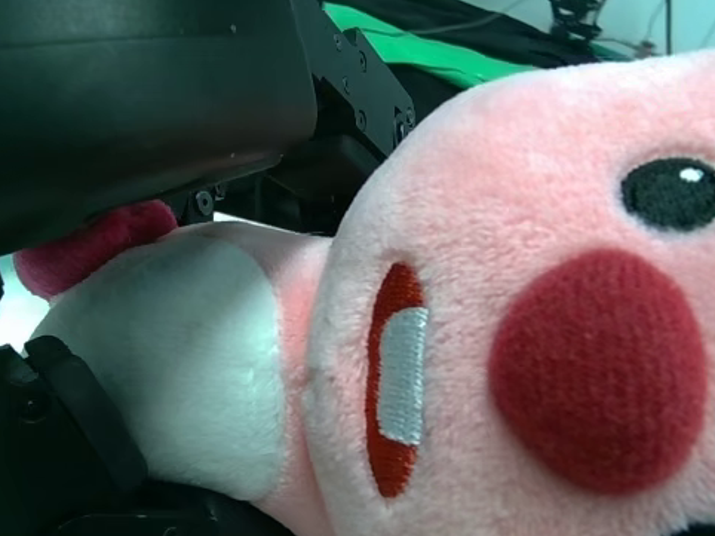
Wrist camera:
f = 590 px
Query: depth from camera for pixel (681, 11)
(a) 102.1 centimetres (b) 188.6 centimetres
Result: b
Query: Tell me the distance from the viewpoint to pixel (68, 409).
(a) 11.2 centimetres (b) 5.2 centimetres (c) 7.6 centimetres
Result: c
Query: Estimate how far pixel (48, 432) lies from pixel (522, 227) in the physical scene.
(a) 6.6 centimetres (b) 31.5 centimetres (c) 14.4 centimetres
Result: a
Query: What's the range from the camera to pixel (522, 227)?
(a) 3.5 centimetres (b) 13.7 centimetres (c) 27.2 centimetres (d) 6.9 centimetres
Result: d
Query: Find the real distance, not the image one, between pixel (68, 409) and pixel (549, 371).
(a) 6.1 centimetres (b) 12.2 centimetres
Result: a
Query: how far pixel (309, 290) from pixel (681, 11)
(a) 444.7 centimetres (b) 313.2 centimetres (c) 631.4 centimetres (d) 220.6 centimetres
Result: d
